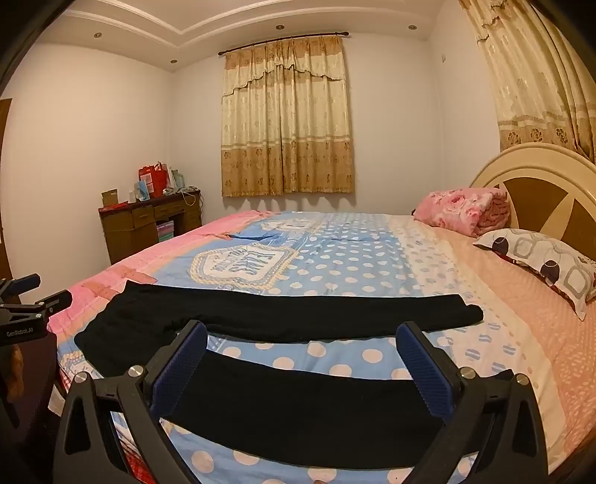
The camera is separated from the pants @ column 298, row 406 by 24.4 cm.
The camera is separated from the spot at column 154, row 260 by 68.1 cm.
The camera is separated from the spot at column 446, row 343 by 31.2 cm.
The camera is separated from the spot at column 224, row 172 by 245.1 cm.
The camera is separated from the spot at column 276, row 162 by 230.7 cm.
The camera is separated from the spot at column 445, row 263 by 63.4 cm.
